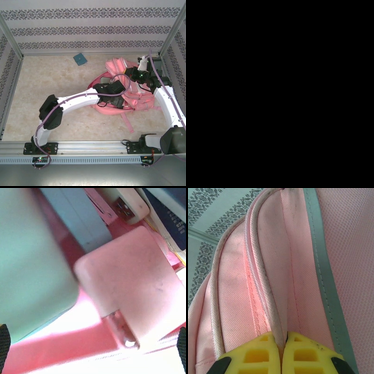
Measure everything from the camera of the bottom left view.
- By how much should the gripper move forward to bring its tips level with the mint green case at (x=1, y=247)?
A) 5 centimetres B) 29 centimetres C) 9 centimetres D) 16 centimetres
- A
- Figure out the three-component gripper-frame offset to the pale blue box at (x=67, y=205).
A) 2 centimetres right, 5 centimetres down, 8 centimetres forward B) 2 centimetres left, 5 centimetres down, 8 centimetres forward C) 2 centimetres right, 5 centimetres up, 8 centimetres forward D) 2 centimetres left, 5 centimetres up, 8 centimetres forward
- D
- Report the horizontal and vertical correction that brings the gripper in line with the mint green case at (x=1, y=247).
A) 6 centimetres right, 3 centimetres up B) 6 centimetres right, 3 centimetres down C) 6 centimetres left, 3 centimetres down D) 6 centimetres left, 3 centimetres up
- D
